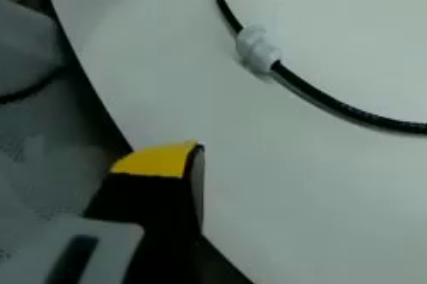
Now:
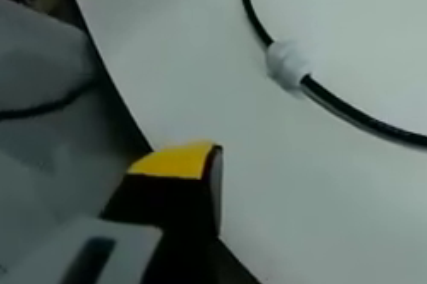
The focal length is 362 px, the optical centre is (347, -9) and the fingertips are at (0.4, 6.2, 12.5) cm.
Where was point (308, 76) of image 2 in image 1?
[278, 62]
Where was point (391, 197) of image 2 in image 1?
[365, 181]
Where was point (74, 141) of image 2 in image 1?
[46, 128]
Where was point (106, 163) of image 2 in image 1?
[79, 150]
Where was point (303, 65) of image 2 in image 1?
[272, 52]
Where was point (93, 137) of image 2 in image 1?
[63, 122]
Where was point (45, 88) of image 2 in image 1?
[16, 75]
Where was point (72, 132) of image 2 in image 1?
[43, 118]
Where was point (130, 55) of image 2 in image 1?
[100, 43]
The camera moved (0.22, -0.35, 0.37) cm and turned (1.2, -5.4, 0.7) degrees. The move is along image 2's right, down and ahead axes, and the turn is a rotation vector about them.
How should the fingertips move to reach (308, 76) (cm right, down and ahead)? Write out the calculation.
Same point in image 1: (278, 62)
Lens distortion: small
Corrected for the turn = (278, 62) rotated by (-1.2, 5.4, -0.7) degrees = (314, 70)
Disparity in x = 314 - 308 = 6 px, too small to triangulate
Depth by eye: about 23.2 cm
Right of the camera: about -2.6 cm
Down from the camera: about 5.6 cm
Offset = (right, down, depth) - fingertips = (-2.6, 5.6, 23.2) - (0.4, 6.2, 12.5) = (-3.0, -0.6, 10.7) cm
Between the fingers? no
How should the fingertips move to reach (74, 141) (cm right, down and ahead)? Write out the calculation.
Same point in image 1: (46, 128)
Lens distortion: too large to triangulate
Depth by eye: about 19.6 cm
Right of the camera: about -20.5 cm
Down from the camera: about 11.2 cm
Offset = (right, down, depth) - fingertips = (-20.5, 11.2, 19.6) - (0.4, 6.2, 12.5) = (-20.9, 5.0, 7.1) cm
Between the fingers? no
